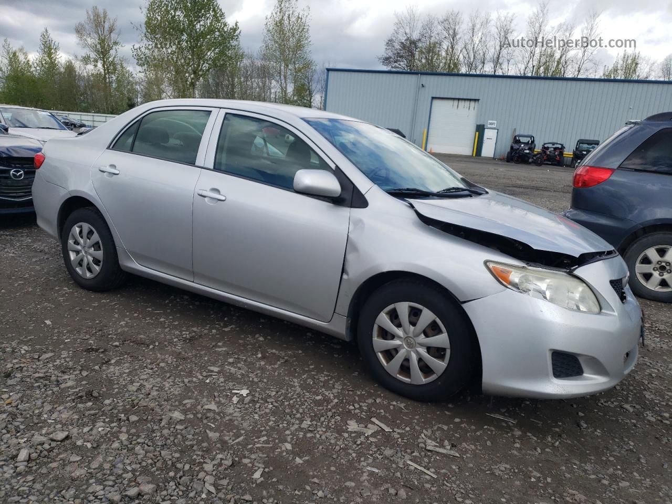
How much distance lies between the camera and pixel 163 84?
3544 centimetres

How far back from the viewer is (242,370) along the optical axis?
10.2 ft

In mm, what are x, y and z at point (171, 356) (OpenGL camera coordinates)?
(-1047, -663, -3254)

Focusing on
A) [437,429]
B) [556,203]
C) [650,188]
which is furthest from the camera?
[556,203]

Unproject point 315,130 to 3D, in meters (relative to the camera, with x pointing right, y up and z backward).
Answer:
(-0.13, 0.78, -3.28)

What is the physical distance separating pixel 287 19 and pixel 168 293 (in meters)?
39.6

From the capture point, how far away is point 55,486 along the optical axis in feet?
6.73

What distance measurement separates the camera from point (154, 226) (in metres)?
3.69

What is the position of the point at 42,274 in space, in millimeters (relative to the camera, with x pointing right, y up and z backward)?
(-2715, -211, -4734)

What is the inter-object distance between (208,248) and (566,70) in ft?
172

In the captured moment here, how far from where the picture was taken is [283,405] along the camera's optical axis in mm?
2773

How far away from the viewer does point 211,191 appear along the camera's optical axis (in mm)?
3406

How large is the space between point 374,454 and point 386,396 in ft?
1.78

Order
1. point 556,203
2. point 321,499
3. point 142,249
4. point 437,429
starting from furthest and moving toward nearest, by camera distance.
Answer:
point 556,203 > point 142,249 > point 437,429 > point 321,499

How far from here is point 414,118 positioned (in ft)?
112

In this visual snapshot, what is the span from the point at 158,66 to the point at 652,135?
35.8m

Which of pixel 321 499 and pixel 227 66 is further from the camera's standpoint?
pixel 227 66

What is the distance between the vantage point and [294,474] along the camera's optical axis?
223 cm

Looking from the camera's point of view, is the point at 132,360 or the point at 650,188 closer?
the point at 132,360

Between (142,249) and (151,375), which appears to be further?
(142,249)

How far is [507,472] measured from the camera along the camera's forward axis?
234 centimetres

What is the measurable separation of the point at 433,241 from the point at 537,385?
0.87 meters

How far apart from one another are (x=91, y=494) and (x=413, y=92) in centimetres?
3431
